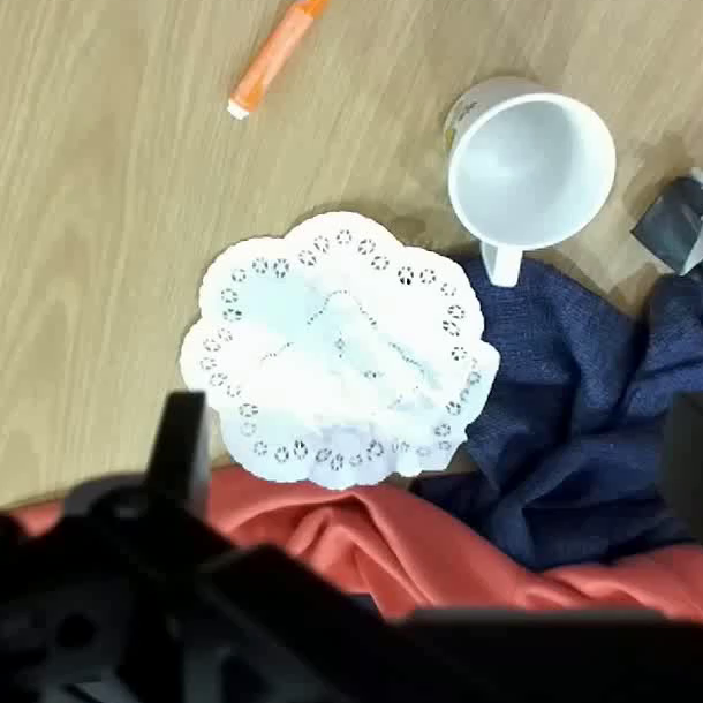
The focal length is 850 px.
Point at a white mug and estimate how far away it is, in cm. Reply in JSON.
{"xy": [530, 166], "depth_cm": 56.1}
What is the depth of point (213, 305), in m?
0.623
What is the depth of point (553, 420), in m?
0.648
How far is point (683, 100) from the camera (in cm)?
55.5
